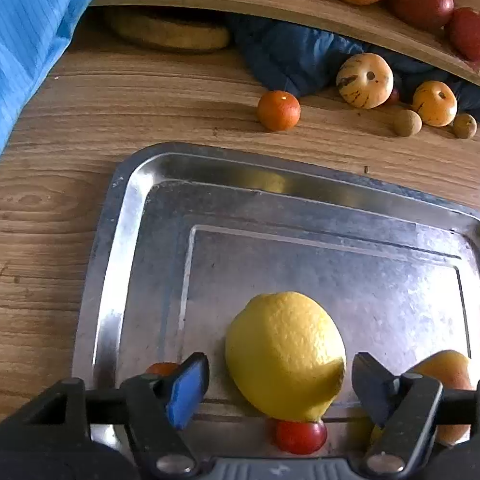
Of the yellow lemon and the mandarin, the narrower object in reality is the mandarin.
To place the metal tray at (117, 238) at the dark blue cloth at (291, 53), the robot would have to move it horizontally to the right in the image.
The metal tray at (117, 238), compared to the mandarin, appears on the left side in the image.
